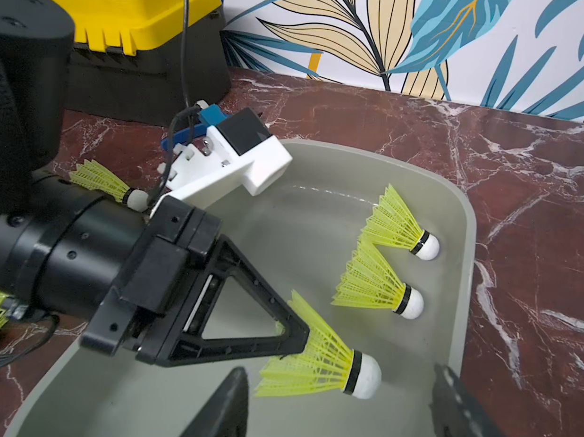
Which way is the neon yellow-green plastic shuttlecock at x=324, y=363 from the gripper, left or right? left
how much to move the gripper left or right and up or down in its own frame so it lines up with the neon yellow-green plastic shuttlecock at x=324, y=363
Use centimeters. 1.1 cm left, 9.2 cm down
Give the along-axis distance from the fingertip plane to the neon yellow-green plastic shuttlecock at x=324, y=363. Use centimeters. 7.8 cm
